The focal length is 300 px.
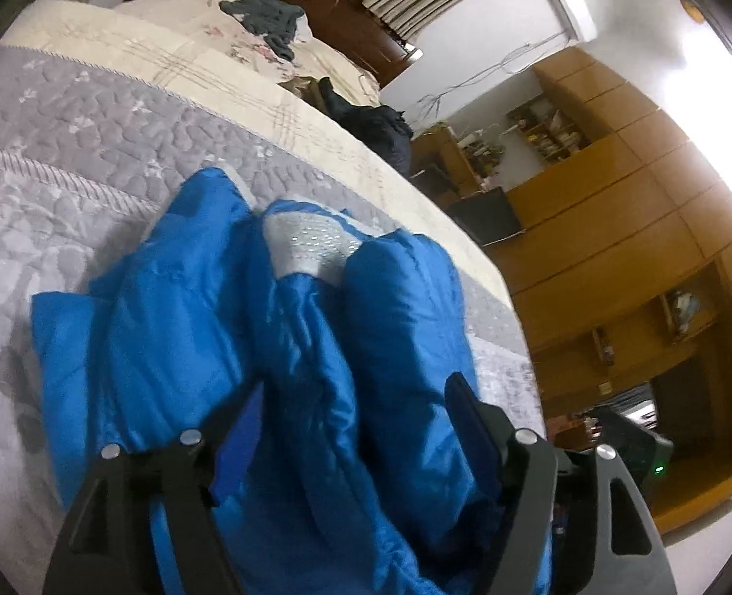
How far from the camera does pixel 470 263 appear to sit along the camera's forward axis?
66.4 cm

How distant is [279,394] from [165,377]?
0.169 feet

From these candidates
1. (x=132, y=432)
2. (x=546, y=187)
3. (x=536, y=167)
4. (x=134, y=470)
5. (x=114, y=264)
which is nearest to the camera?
(x=134, y=470)

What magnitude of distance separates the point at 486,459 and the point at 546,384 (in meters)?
1.938

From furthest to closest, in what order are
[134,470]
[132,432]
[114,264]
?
[114,264] → [132,432] → [134,470]

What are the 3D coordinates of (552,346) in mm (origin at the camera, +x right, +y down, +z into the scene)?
(1146, 297, 1573)

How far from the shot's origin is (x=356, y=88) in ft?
5.422

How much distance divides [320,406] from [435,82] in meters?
2.918

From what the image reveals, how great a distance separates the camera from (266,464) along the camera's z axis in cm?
12.1

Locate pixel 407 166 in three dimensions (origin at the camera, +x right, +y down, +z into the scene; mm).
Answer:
(98, -305, 648)

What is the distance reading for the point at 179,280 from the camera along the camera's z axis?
0.106m

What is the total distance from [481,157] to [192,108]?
3049mm

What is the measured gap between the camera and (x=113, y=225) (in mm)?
130

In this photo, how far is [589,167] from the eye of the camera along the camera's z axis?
56.94 inches

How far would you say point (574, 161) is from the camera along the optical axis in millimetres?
1533

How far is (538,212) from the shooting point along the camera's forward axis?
5.522 ft

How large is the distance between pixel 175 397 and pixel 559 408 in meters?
2.185

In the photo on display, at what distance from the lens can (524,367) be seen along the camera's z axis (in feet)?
2.297

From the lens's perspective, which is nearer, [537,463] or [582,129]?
[537,463]

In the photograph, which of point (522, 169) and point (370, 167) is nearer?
point (370, 167)

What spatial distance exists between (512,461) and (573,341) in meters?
1.870

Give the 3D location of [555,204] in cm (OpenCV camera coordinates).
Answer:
(123.4, -61.0, 160.3)

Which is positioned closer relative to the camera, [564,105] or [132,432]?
[132,432]
